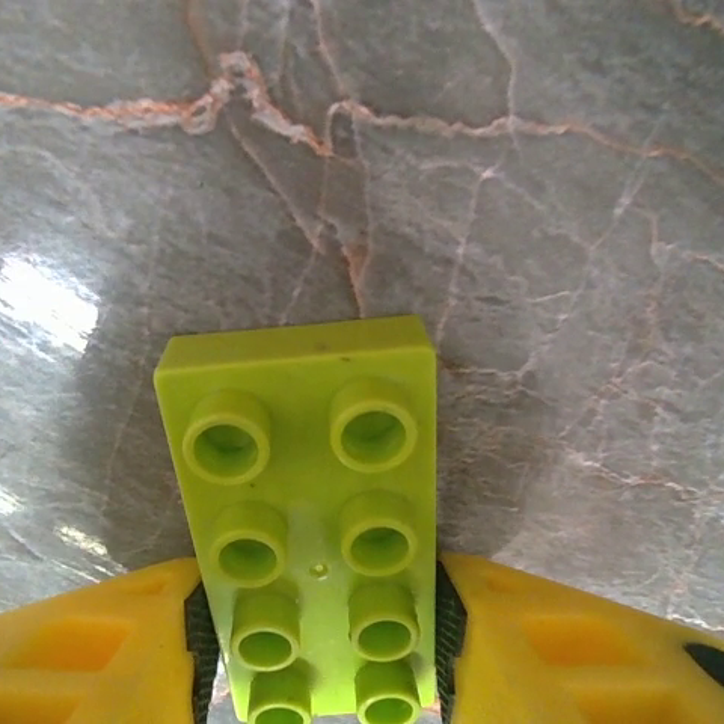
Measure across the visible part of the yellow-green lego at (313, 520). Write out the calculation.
Real span: about 3.1 cm
Edges: (189, 520), (435, 520)
Span in pixels = 435 - 189 = 246 px
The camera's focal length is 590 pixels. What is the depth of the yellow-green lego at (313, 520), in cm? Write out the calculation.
Depth = focal length * real span / span in pixels = 590 * 3.1 / 246 = 7.4 cm
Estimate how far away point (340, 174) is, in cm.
6.5
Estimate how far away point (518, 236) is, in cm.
6.9
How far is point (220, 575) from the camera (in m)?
0.074
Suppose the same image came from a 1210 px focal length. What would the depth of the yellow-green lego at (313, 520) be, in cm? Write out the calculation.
Depth = focal length * real span / span in pixels = 1210 * 3.1 / 246 = 15.2 cm
